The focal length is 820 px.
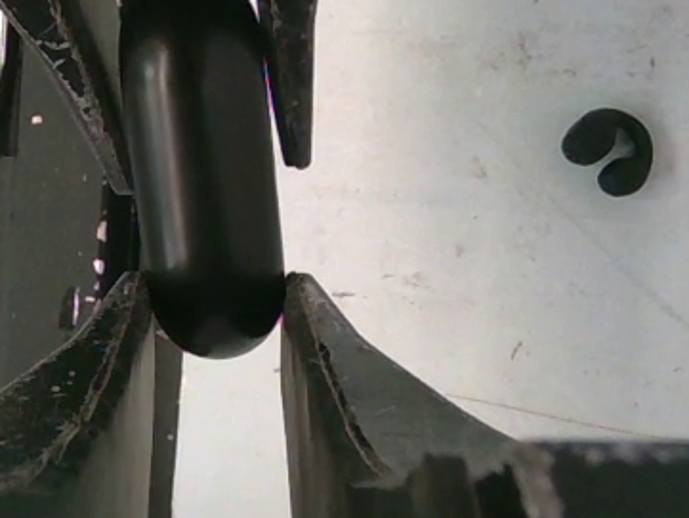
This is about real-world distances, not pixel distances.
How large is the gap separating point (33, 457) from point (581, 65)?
23.0 cm

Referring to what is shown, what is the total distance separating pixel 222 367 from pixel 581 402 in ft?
0.392

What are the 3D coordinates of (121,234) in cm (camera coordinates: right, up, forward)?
(-8.5, 0.9, 30.2)

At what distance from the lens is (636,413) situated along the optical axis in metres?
0.272

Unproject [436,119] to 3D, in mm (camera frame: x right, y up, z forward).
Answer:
(29, 46, 273)

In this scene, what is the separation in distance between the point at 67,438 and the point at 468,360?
0.213m

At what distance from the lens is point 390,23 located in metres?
0.272

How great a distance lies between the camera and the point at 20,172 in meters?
0.302

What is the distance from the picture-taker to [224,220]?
5.19 inches

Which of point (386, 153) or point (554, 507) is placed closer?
point (554, 507)

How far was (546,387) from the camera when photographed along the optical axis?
0.905 ft

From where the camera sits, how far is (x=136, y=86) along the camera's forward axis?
13.0cm

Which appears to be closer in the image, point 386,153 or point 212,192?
point 212,192

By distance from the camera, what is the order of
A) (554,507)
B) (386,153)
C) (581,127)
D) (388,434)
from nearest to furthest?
(554,507) → (388,434) → (581,127) → (386,153)

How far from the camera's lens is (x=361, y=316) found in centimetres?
28.5

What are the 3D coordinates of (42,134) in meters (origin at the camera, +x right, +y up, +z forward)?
(-0.115, 0.047, 0.299)

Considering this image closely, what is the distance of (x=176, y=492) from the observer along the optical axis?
0.306 m

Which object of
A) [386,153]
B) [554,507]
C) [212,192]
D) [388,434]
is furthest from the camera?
[386,153]

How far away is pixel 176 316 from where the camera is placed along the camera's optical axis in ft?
0.442

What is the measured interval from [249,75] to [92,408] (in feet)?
0.220

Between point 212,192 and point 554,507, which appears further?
point 212,192

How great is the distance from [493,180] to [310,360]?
0.590 ft

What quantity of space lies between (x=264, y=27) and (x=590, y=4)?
0.522 feet
